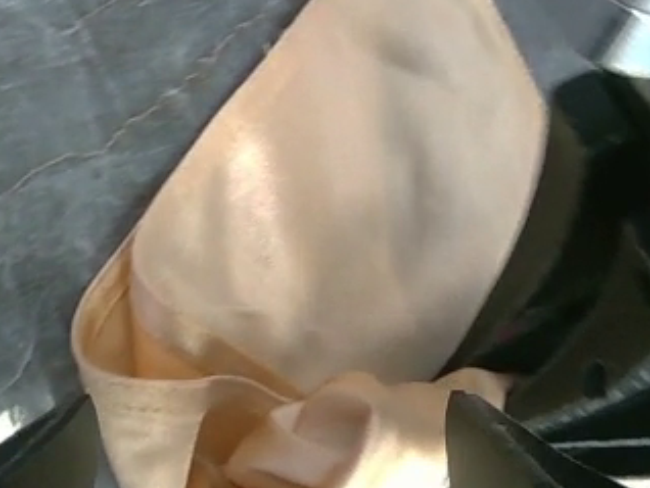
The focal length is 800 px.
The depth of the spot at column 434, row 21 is 23.9 cm.
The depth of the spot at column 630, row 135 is 16.3 cm.
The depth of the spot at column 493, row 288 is 21.1 cm.
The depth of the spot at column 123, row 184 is 17.3 cm.
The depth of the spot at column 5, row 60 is 15.4 cm.
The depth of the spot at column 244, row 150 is 19.5 cm.
